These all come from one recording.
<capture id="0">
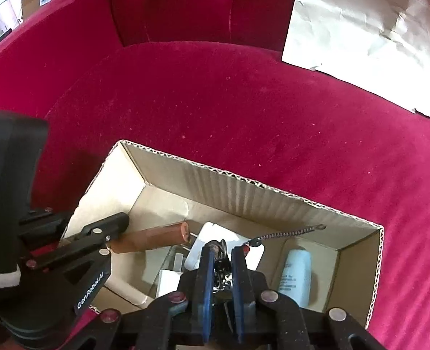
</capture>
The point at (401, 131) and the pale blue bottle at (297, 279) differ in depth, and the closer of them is the pale blue bottle at (297, 279).
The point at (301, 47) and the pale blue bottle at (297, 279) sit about 13.0 inches from each other.
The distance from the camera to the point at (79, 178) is 9.1 inches.
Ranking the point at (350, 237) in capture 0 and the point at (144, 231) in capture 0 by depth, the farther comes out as the point at (144, 231) in capture 0.
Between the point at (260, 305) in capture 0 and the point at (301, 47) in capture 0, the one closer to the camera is the point at (260, 305) in capture 0.
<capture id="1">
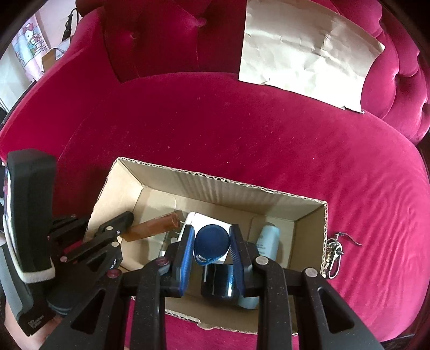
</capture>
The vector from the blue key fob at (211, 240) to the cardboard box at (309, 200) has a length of 3.4 inches.
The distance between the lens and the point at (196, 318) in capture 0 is 2.5 inches.
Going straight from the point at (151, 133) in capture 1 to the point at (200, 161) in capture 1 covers 4.1 inches.
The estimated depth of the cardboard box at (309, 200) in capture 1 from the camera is 4.8 inches.
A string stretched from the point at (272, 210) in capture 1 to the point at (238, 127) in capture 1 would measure 5.4 inches.
